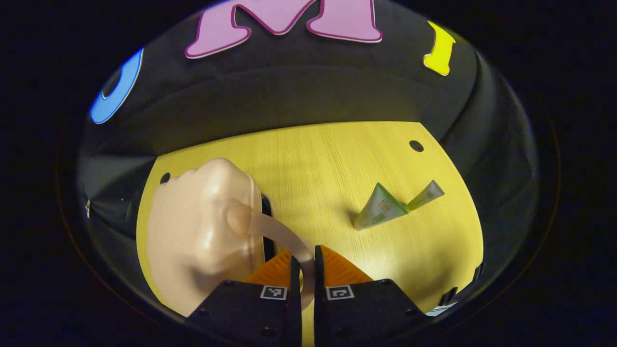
Distance (the point at (369, 189), the point at (300, 173)) (mm):
166
depth difference (the point at (204, 95) farther than the point at (342, 281)) (mm):
163
deeper of the point at (195, 138) and the point at (396, 228):
point at (195, 138)
estimated depth of the point at (300, 173) (mm):
356
d(the point at (272, 137), the point at (396, 228)) (mm):
413
